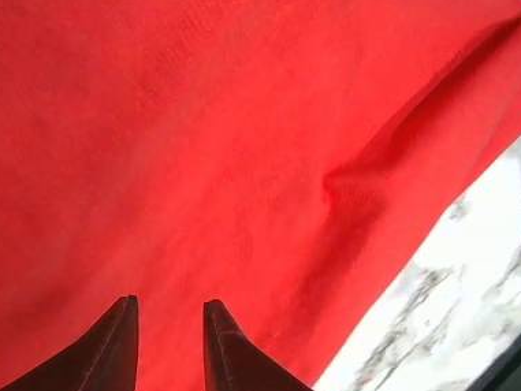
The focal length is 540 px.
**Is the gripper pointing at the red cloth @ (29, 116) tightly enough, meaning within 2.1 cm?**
no

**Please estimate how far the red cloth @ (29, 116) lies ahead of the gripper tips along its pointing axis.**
That'd be 4.5 cm.

